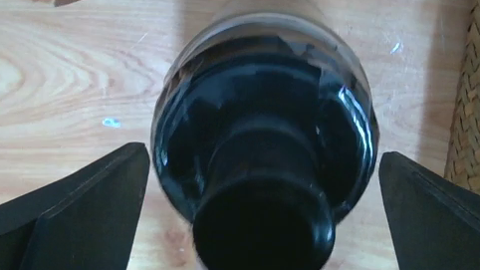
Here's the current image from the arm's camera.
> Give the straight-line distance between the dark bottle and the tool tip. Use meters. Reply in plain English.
The gap from the gripper tips to the dark bottle is around 0.06 m.
